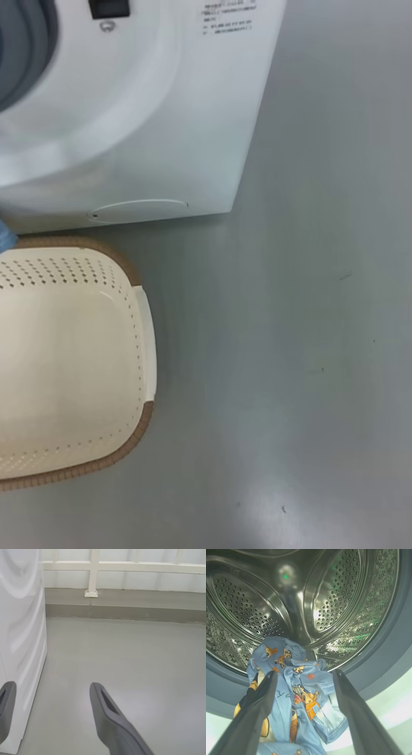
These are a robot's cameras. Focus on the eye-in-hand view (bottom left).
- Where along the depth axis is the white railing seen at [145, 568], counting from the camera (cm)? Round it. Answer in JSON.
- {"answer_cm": 95}
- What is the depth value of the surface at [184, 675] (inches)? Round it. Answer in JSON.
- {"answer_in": 28}
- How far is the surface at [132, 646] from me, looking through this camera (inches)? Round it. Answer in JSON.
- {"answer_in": 32}
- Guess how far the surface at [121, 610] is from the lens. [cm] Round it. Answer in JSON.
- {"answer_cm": 95}
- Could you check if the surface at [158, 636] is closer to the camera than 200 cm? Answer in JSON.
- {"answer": true}
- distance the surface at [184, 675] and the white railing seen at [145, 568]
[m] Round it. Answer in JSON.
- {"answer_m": 0.53}
